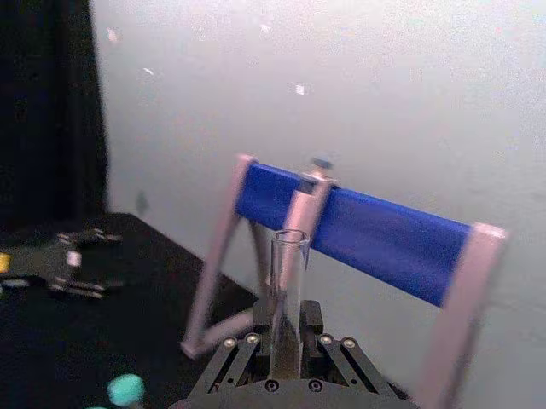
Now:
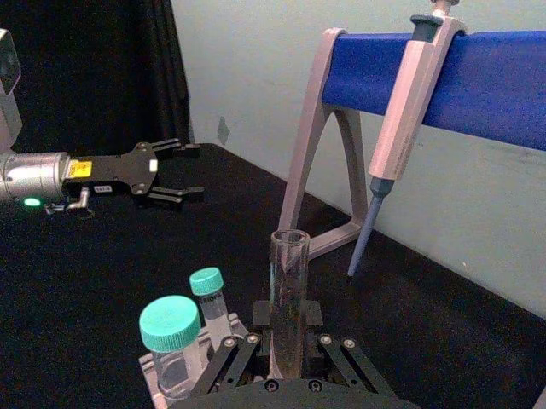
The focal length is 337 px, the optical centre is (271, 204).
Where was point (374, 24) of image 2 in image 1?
[281, 146]
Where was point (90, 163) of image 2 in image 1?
[7, 257]
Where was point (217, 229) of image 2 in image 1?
[131, 313]
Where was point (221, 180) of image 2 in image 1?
[137, 256]
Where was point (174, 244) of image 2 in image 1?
[85, 330]
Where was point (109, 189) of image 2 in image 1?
[24, 284]
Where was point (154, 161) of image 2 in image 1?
[75, 253]
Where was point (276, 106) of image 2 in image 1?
[197, 192]
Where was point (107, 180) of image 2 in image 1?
[23, 275]
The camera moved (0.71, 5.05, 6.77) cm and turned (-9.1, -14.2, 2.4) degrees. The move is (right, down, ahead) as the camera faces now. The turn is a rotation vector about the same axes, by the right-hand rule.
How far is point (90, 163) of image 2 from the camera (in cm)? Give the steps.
Match in image 1: (7, 257)
Lens distortion: small
With the camera's turn undone = (7, 257) rotated by (9.1, 14.2, -2.4) degrees = (125, 207)
Parallax in y = 207 - 163 = 44 px
Pixels from centre = 207 - 204 = 3 px
Depth = (focal length * move down - pixels from centre * move ahead) / parallax = (337 * 5.05 - 3 * 6.77) / 44 = (1701.85 - 20.31) / 44 = 1681.54 / 44 = 38.2 cm
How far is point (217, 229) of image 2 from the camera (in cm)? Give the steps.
Match in image 1: (131, 313)
Lens distortion: small
With the camera's turn undone = (131, 313) rotated by (9.1, 14.2, -2.4) degrees = (228, 255)
Parallax in y = 255 - 229 = 26 px
Pixels from centre = 255 - 204 = 51 px
Depth = (focal length * move down - pixels from centre * move ahead) / parallax = (337 * 5.05 - 51 * 6.77) / 26 = (1701.85 - 345.27) / 26 = 1356.58 / 26 = 52.2 cm
